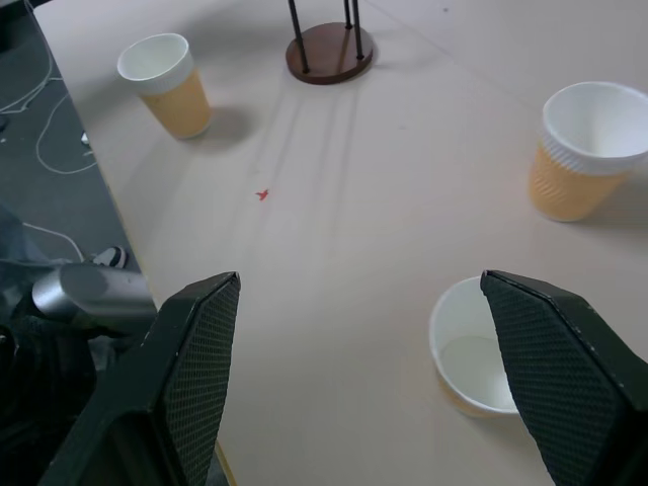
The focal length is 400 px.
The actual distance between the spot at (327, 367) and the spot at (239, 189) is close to 19 cm.
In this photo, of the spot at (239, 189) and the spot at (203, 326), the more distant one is the spot at (239, 189).
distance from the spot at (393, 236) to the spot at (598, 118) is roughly 17 cm
